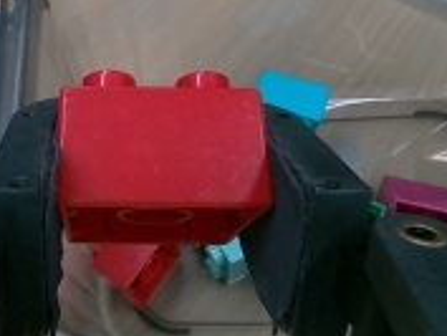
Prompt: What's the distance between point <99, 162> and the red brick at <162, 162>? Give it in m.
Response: 0.011 metres.

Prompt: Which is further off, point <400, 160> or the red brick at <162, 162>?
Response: Point <400, 160>.

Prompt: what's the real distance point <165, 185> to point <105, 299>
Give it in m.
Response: 0.176 metres.

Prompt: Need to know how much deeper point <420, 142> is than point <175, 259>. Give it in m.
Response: 0.044 metres.

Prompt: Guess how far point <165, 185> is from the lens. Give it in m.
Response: 0.090 metres.

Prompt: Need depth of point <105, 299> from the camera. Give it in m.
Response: 0.251 metres.

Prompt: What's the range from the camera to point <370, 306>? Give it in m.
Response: 0.080 metres.

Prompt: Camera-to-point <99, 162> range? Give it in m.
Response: 0.090 metres.

